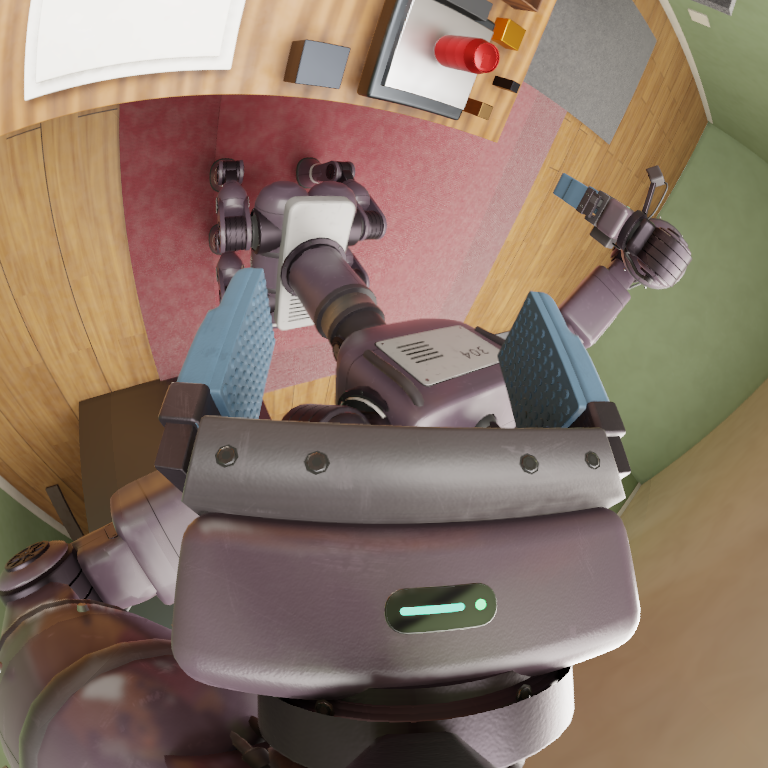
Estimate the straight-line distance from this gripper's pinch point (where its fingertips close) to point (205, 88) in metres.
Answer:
0.51

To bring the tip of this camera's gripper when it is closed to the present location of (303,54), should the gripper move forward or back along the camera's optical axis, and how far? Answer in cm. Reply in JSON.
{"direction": "forward", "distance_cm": 17.9}

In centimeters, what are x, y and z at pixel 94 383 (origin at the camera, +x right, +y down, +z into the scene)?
(-146.6, -0.3, 133.7)

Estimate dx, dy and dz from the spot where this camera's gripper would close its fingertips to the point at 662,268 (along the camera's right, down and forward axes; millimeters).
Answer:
(370, -129, 217)

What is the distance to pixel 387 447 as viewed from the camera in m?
0.07

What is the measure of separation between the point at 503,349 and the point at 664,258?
41.0cm

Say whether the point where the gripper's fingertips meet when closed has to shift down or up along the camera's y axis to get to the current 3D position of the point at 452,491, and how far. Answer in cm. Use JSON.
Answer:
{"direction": "down", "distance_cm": 4.6}

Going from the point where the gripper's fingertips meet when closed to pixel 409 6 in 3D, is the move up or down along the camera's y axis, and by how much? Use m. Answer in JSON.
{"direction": "up", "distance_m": 0.508}

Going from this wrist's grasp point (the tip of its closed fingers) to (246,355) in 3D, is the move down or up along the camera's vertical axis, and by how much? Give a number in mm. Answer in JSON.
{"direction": "down", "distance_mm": 18}

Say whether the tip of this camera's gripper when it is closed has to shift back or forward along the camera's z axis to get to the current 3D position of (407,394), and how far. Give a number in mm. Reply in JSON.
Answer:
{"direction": "forward", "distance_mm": 328}

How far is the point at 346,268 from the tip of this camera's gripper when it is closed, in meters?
0.74

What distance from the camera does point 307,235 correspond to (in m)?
0.83

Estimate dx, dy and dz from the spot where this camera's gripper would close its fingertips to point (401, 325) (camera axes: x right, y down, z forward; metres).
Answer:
(0.028, -0.082, 0.511)

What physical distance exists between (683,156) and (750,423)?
3.28m

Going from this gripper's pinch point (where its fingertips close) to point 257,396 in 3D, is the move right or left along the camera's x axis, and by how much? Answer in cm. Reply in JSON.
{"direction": "left", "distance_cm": 4.8}

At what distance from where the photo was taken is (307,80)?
343 millimetres

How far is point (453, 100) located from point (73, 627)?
0.72 metres

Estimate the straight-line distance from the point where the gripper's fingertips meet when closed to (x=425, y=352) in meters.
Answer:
0.42

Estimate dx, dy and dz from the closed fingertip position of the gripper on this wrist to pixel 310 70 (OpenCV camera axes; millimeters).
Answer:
(-105, -403, 204)

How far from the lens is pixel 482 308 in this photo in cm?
282.1
